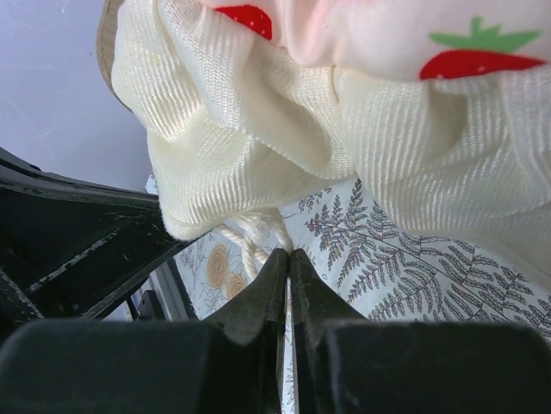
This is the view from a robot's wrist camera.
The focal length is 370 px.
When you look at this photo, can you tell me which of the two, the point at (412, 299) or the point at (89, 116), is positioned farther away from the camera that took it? the point at (89, 116)
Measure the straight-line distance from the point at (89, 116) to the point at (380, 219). about 453 mm
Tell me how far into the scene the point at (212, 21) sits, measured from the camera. about 72 mm
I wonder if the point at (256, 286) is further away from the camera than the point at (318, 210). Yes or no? no
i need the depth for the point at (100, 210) about 164 mm
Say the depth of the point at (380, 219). about 208 mm
